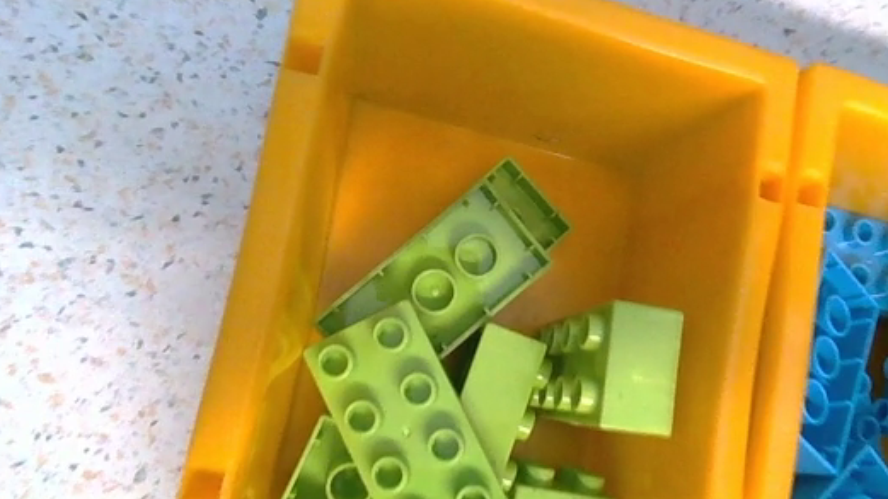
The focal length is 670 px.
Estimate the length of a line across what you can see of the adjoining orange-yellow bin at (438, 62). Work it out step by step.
Real size ≈ 11.8 cm
Edges: (230, 296), (761, 334)
Apparent size = √((761 - 230)² + (334 - 296)²) = 532 px
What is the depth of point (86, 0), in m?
0.199
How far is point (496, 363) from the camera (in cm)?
18.7
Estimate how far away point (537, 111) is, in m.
0.197
